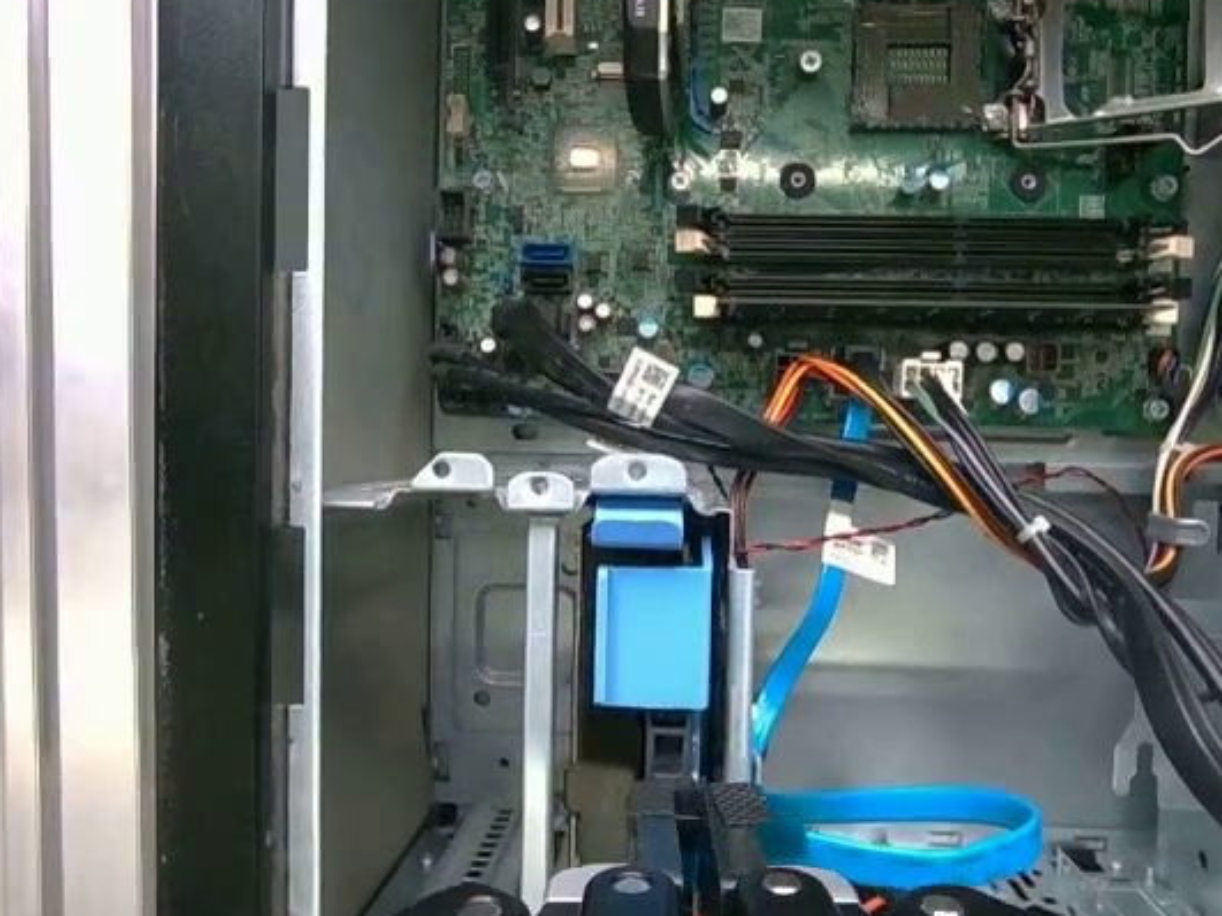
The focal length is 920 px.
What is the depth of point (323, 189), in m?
0.160
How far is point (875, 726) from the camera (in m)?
0.323
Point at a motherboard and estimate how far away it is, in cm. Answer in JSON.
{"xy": [732, 146], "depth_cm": 30.1}
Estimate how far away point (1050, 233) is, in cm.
29.0
